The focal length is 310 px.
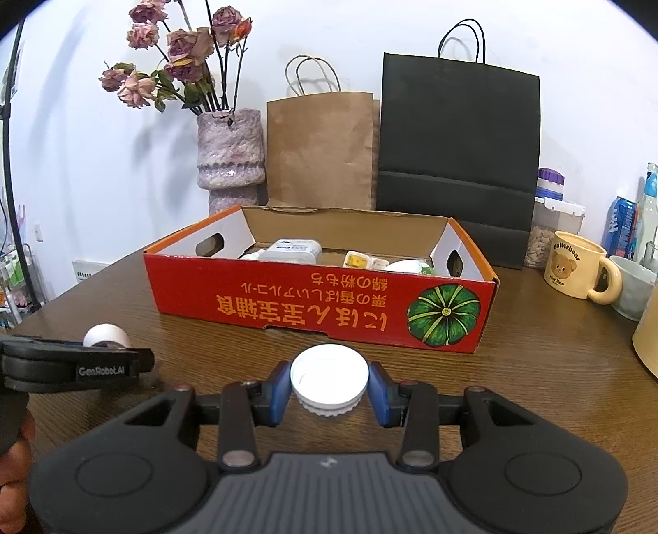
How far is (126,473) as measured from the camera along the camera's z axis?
1.66 inches

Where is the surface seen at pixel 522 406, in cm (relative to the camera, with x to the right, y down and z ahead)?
(14.6, 8.3, 18.8)

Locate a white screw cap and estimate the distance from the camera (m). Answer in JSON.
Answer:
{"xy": [329, 380], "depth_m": 0.136}

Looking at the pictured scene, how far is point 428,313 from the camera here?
9.25 inches

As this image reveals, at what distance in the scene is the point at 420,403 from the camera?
8.2 centimetres

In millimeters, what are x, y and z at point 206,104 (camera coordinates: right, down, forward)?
(-226, -351, 443)

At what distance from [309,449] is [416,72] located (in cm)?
49.0

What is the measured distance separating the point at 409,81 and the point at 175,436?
1.618 ft

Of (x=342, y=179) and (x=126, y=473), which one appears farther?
(x=342, y=179)

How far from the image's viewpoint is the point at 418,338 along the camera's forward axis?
249 mm

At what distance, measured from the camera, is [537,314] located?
1.005 ft

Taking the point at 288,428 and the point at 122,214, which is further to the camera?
the point at 122,214

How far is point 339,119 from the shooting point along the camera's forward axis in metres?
0.46

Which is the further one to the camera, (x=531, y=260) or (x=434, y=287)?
(x=531, y=260)

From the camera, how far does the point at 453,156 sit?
39.5 centimetres

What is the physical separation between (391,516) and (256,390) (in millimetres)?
69

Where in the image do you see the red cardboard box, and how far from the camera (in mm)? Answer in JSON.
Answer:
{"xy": [321, 304], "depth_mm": 251}

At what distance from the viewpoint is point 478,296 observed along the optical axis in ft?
0.72

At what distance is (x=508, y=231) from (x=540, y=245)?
7.4 centimetres
